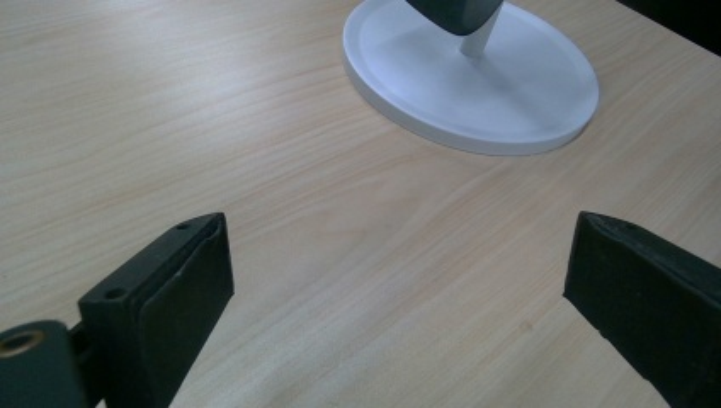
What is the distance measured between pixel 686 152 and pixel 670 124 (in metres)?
0.030

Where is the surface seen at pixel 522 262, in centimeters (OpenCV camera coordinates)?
(8.9, 3.2, 19.9)

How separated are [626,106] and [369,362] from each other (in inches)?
11.52

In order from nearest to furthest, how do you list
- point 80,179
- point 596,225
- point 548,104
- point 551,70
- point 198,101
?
point 596,225 → point 80,179 → point 198,101 → point 548,104 → point 551,70

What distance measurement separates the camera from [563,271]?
0.199 metres

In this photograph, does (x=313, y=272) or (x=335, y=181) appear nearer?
(x=313, y=272)

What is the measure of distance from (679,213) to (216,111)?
304 millimetres

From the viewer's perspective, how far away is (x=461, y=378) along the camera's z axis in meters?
0.161

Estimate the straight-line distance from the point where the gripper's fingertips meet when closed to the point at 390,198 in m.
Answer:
0.101

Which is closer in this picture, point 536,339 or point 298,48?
point 536,339

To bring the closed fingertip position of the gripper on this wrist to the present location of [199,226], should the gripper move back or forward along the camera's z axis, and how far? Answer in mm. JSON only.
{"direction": "back", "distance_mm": 31}

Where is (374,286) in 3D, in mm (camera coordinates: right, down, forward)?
(8, 41, 180)

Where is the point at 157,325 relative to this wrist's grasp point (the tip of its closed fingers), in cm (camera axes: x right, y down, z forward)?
(-4.4, 1.4, -5.1)

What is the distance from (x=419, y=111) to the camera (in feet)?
0.796

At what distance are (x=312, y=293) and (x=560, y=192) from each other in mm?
168

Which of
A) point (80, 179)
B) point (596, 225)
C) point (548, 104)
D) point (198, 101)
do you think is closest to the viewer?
point (596, 225)

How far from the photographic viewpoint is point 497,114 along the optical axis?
0.252 meters

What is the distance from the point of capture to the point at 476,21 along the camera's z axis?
0.215m

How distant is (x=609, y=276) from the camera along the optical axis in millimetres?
80

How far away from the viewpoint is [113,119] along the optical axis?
0.219 m

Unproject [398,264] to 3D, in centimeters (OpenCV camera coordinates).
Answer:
(2.0, 3.1, 18.9)

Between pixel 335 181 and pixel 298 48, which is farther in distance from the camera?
pixel 298 48

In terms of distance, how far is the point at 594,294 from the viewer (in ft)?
0.278

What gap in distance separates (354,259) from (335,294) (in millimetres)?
21

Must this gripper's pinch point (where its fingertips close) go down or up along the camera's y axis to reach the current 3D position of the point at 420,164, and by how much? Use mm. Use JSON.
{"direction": "up", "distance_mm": 31}

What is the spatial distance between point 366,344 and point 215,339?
0.065 meters

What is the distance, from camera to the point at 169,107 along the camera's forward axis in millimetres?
231
